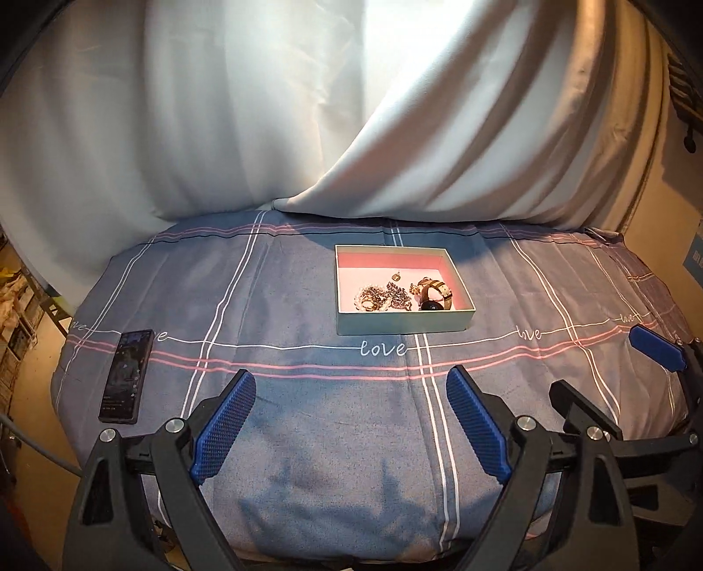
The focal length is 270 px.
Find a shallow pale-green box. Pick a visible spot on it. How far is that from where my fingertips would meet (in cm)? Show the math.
Where the fingertips would meet: pixel (350, 365), depth ≈ 13.1 cm
Shallow pale-green box: pixel (402, 323), depth ≈ 36.7 cm
Forward = object depth - fingertip depth = 36.7 - 13.1 = 23.6 cm
Right of the fingertips ≈ 7.2 cm
Down from the fingertips ≈ 0.3 cm
Distance = sqrt(forward^2 + right^2 + down^2) = sqrt(23.6^2 + 7.2^2 + 0.3^2) = 24.7 cm
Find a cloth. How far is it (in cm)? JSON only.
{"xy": [308, 439], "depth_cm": 25.9}
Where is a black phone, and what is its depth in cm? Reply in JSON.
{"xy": [125, 375], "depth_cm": 27.7}
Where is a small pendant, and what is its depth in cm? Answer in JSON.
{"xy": [396, 276], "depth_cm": 46.9}
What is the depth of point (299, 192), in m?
0.572
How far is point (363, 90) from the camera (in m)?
0.350
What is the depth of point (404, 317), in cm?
35.9
